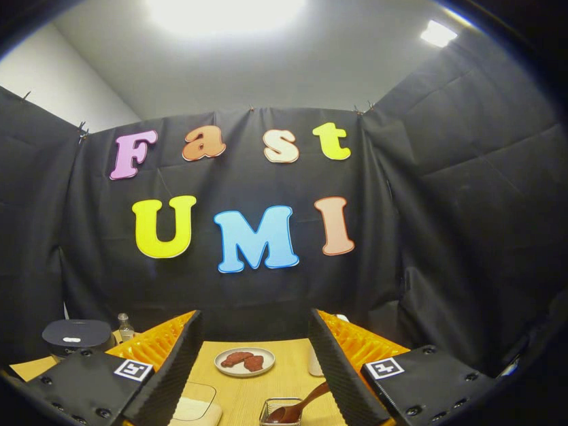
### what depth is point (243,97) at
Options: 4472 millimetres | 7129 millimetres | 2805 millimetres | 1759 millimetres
2805 millimetres

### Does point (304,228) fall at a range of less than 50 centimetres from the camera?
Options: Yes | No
No

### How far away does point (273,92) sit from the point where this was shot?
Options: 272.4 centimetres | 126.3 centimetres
272.4 centimetres

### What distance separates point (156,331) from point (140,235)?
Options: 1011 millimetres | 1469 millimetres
1011 millimetres

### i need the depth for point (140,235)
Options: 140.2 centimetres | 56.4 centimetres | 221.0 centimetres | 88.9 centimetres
88.9 centimetres

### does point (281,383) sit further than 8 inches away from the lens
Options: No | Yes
Yes

